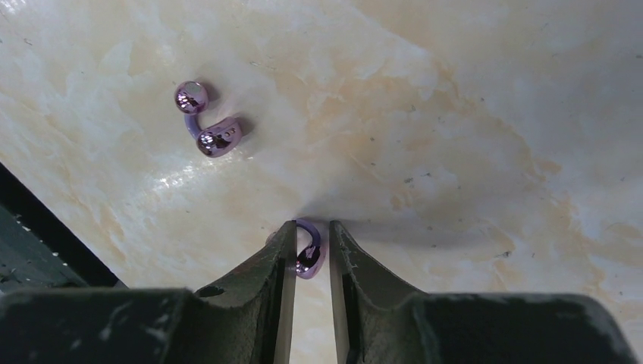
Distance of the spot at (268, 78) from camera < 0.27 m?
yes

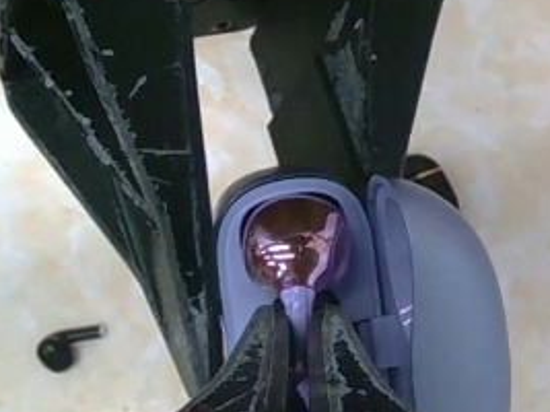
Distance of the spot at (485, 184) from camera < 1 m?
yes

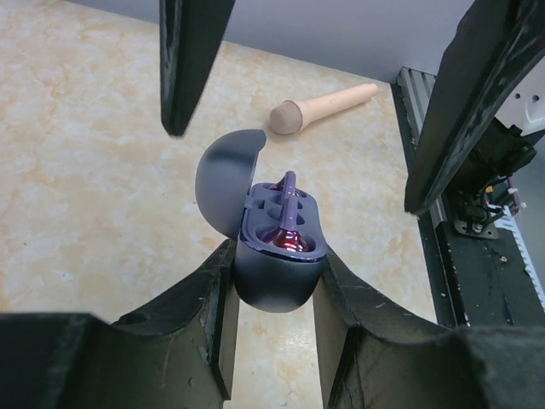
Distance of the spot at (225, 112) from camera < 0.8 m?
yes

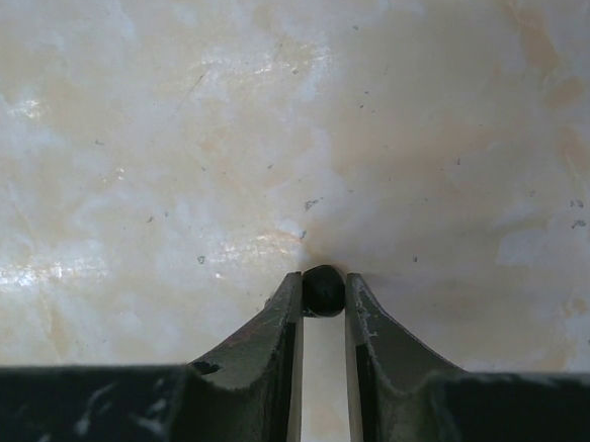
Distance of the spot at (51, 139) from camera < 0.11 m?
no

